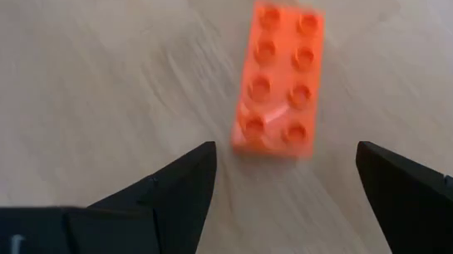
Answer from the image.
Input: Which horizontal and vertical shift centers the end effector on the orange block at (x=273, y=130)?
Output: Move the gripper 6 mm left and 11 mm up.
